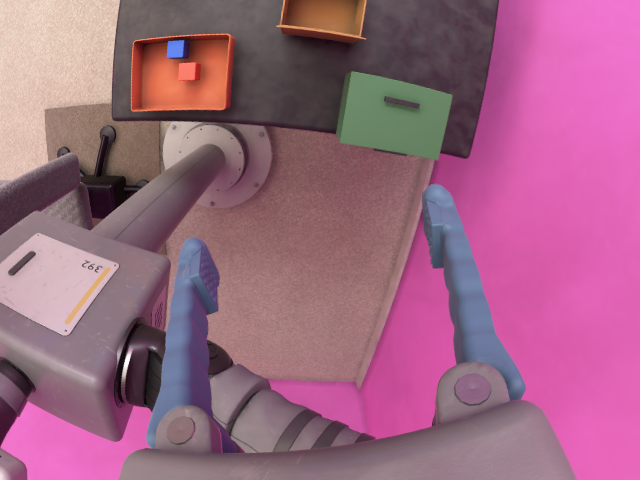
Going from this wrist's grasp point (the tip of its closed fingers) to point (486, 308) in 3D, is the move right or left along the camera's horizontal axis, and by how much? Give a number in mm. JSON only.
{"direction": "right", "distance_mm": 55}

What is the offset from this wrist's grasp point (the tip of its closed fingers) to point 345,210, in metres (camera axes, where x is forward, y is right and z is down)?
(1.406, 0.134, -0.148)

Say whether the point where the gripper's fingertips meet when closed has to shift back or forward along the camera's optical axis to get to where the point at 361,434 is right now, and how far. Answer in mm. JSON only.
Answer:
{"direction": "forward", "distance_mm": 106}

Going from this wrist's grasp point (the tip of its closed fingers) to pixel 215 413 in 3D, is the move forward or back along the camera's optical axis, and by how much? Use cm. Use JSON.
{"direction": "forward", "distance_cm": 11.1}

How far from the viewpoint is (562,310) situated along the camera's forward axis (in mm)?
599

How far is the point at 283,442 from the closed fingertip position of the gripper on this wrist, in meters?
0.23

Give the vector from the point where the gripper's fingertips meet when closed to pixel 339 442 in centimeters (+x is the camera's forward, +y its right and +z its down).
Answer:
(8.5, 2.2, 20.4)

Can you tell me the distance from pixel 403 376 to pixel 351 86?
4.799 feet

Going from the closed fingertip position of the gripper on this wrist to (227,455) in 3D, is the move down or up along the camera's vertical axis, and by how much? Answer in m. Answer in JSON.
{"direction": "down", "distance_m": 0.049}

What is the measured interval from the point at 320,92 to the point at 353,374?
83.55 inches

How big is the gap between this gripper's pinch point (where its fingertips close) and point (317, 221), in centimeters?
142.8

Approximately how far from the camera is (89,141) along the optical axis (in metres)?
1.27

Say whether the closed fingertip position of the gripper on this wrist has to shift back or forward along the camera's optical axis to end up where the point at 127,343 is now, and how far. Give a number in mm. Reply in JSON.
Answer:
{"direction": "forward", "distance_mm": 137}

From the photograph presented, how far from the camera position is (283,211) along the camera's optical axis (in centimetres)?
156.2

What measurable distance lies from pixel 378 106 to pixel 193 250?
0.49m

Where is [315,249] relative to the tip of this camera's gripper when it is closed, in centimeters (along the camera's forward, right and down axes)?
(150.2, -2.1, 5.5)

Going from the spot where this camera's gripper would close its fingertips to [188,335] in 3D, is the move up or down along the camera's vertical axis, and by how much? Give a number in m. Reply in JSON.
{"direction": "down", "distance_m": 0.040}

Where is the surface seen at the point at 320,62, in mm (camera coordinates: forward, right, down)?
(579, 1, -374)

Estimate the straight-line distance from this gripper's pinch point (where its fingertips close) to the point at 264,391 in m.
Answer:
0.24

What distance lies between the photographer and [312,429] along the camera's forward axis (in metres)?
0.28
